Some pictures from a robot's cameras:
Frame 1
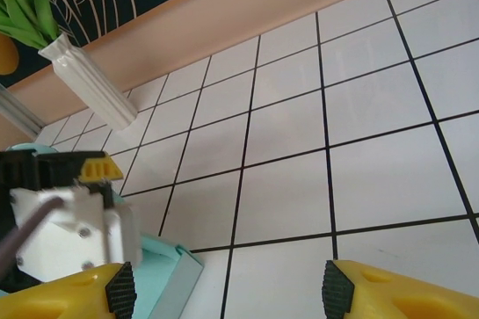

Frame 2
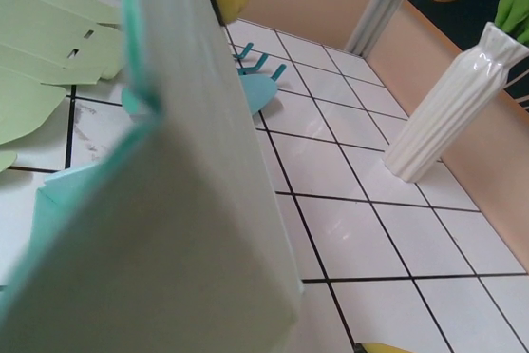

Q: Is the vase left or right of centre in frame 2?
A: right
